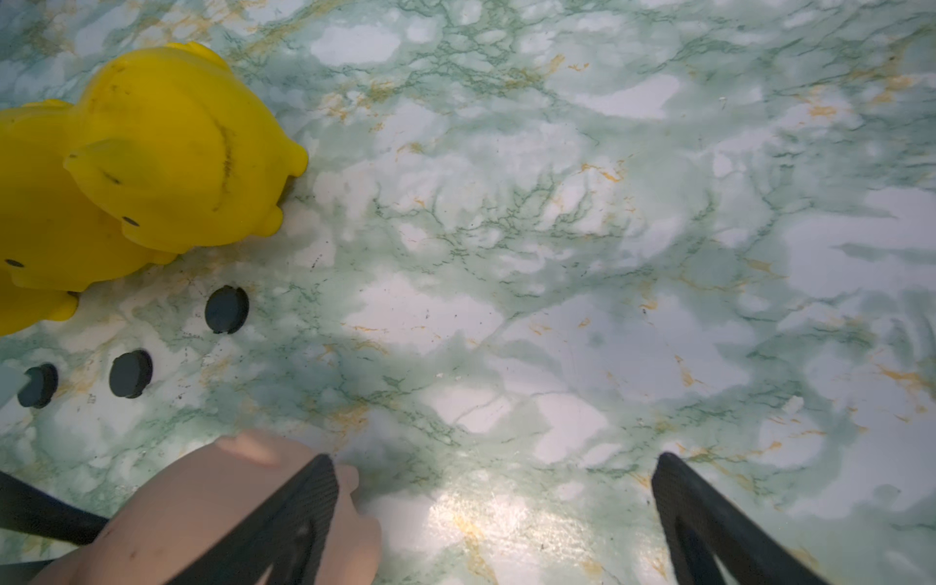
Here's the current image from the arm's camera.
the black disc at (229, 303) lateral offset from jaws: Left 19.9 centimeters
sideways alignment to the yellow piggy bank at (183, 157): Left 17.4 centimeters
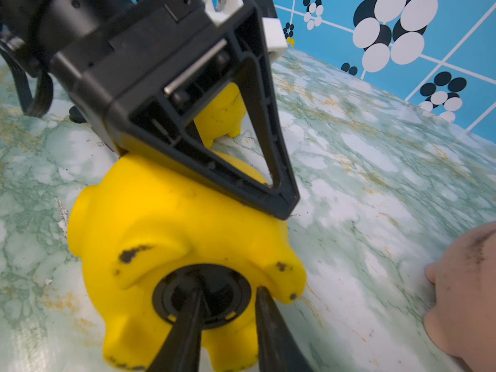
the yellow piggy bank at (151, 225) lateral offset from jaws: Left 2.5 centimeters
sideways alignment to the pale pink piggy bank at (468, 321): Right 14.4 centimeters
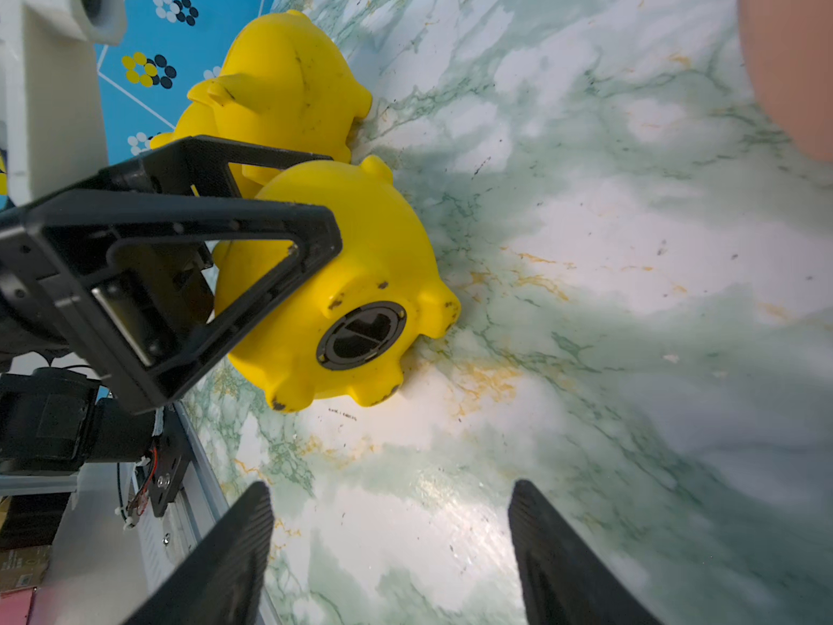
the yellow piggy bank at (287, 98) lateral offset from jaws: Left 6.7 centimeters
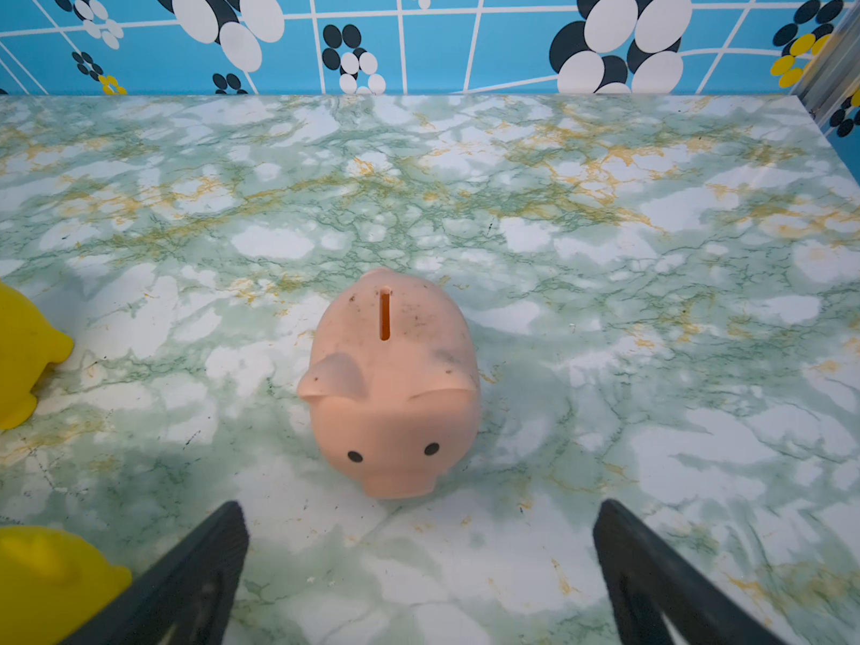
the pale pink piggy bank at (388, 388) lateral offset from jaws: Left 1.1 centimeters
